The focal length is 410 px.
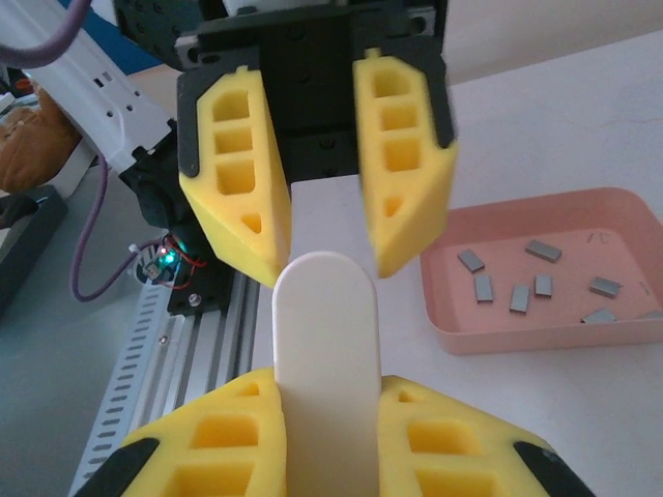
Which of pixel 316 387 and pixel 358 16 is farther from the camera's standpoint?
pixel 358 16

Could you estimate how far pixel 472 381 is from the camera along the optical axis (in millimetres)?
306

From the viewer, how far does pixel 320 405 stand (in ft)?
0.256

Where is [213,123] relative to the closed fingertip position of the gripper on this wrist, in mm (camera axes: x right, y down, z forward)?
(-35, -69, 23)

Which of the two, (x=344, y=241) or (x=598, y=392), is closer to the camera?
(x=598, y=392)

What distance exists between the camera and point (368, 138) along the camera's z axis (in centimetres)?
11.2

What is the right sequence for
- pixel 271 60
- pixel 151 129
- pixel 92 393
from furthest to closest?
pixel 92 393
pixel 151 129
pixel 271 60

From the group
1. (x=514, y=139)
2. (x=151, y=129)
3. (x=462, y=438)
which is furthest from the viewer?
(x=514, y=139)

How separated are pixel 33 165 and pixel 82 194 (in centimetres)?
8.6

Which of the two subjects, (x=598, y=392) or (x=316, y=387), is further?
(x=598, y=392)

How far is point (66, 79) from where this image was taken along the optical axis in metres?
0.333

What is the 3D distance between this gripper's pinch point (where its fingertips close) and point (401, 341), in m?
0.262

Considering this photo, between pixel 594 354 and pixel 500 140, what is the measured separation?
0.288 m

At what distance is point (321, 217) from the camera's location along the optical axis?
1.587 ft

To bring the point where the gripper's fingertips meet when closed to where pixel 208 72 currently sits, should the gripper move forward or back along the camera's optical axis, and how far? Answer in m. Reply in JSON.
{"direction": "forward", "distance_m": 0.030}

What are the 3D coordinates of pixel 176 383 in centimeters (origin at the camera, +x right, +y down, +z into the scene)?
(-14.3, 12.6, 37.9)

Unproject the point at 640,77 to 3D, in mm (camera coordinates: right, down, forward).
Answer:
(389, -214, 505)

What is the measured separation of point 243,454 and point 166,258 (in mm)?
454

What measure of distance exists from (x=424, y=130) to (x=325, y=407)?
7.6cm

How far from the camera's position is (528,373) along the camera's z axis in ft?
0.982

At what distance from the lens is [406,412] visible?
7.2 centimetres

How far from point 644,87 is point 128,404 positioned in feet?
2.208

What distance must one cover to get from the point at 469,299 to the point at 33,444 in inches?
16.66

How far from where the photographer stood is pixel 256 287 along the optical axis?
0.437 m

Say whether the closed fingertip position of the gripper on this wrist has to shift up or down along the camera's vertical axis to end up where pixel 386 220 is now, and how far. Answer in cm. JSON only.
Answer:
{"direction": "up", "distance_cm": 4.1}

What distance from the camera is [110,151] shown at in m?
0.366

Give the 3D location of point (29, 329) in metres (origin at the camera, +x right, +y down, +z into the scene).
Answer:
(-0.365, 0.099, 0.490)
